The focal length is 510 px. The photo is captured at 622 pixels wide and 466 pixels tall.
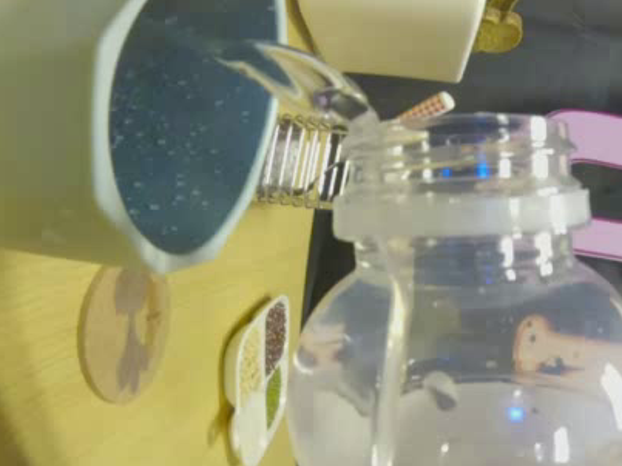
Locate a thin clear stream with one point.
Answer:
[294,68]

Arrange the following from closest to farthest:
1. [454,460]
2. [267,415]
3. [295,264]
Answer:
[454,460]
[267,415]
[295,264]

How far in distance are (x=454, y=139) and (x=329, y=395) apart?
51 millimetres

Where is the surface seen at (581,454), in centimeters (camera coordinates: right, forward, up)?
(3.8, 6.0, -3.8)

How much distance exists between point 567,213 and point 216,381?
0.362 metres

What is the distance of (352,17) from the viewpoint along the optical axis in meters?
0.393

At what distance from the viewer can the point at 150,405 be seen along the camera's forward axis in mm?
284

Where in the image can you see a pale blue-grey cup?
(8,128)

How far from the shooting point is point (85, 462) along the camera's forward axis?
212 mm

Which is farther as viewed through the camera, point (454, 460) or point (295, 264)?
point (295, 264)

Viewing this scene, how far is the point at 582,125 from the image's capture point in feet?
2.489

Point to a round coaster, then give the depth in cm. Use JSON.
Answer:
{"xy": [125, 332], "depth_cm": 25.3}

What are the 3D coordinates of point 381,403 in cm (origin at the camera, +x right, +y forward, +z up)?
(1.0, 7.1, -2.9)

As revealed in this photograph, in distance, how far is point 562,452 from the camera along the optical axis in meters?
0.061

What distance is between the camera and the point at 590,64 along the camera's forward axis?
30.20 inches

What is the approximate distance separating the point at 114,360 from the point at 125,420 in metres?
0.047

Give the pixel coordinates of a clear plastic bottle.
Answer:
(486, 420)

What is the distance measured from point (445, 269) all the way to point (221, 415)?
1.210 ft

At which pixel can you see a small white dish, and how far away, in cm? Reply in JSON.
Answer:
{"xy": [258, 383], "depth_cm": 42.9}

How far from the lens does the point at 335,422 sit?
7.7 centimetres

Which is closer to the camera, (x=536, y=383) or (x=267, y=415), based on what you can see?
(x=536, y=383)

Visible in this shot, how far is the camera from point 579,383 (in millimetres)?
64
